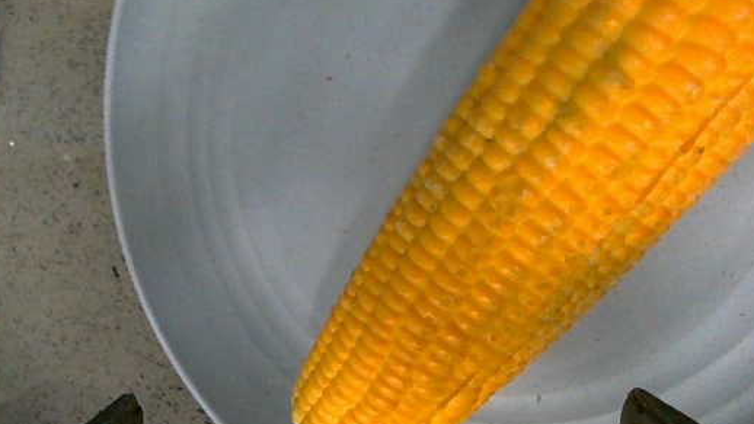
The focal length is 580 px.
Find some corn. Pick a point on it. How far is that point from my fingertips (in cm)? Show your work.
Where the fingertips would meet: pixel (377, 408), depth ≈ 10.0 cm
Corn: pixel (647, 63), depth ≈ 9.5 cm
Ahead = object depth - fingertip depth = 9.5 - 10.0 = -0.5 cm
Right of the fingertips ≈ 4.4 cm
Down from the fingertips ≈ -5.8 cm
Straight-line distance = sqrt(ahead^2 + right^2 + down^2) = sqrt((-0.5)^2 + 4.4^2 + (-5.8)^2) = 7.3 cm
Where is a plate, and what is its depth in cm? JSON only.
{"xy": [291, 60], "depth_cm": 17.4}
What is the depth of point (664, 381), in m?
0.142
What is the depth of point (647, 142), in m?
0.099
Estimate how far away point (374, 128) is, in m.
0.166
